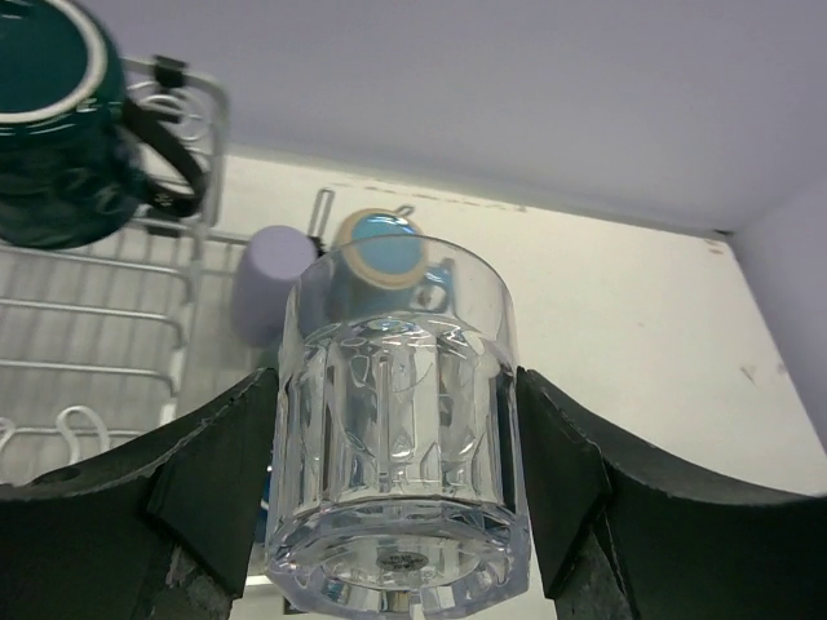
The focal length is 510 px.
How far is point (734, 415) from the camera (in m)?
0.71
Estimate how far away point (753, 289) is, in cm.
91.5
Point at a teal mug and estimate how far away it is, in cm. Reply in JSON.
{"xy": [75, 181], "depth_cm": 20.6}
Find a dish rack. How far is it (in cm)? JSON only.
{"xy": [119, 341], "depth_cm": 46.1}
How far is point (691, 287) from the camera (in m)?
0.81
